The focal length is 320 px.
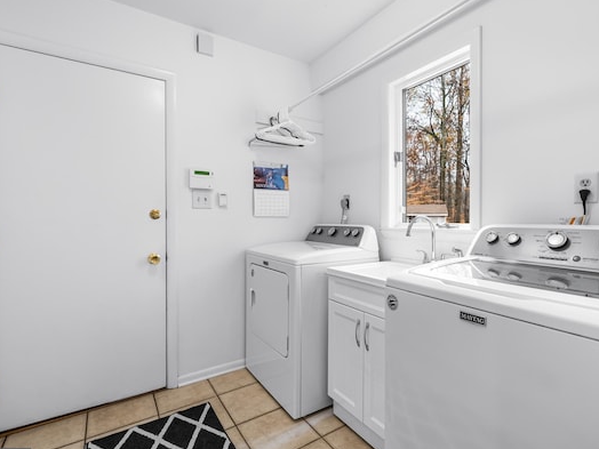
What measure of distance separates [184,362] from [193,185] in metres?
1.26

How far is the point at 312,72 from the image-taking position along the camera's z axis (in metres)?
2.85

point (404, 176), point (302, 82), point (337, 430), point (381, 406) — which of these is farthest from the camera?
point (302, 82)

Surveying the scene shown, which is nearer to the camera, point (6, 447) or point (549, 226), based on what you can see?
point (549, 226)

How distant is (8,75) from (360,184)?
2170 millimetres

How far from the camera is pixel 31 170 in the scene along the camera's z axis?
6.12 ft

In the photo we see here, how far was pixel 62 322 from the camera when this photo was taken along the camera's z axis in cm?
193

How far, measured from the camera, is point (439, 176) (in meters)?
2.00

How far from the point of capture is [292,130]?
2646 millimetres

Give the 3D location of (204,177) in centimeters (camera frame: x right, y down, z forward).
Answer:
(-67, -33, 233)

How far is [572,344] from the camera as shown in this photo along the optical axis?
682mm

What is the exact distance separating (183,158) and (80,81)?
687 mm

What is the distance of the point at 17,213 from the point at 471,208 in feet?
8.08

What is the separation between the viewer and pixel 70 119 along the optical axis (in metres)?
1.95

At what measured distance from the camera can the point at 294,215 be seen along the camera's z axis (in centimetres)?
273

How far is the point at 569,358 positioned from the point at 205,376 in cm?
226

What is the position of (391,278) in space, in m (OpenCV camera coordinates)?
(0.34, 0.20, 1.14)

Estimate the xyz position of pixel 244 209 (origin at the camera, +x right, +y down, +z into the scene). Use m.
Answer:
(-0.42, -0.11, 2.52)

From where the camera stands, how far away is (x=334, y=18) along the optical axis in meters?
2.24

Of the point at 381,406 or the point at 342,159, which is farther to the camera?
the point at 342,159

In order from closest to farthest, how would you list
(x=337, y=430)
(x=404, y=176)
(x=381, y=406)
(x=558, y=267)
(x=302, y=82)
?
(x=558, y=267) < (x=381, y=406) < (x=337, y=430) < (x=404, y=176) < (x=302, y=82)

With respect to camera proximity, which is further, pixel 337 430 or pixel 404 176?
pixel 404 176

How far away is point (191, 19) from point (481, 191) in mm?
2194
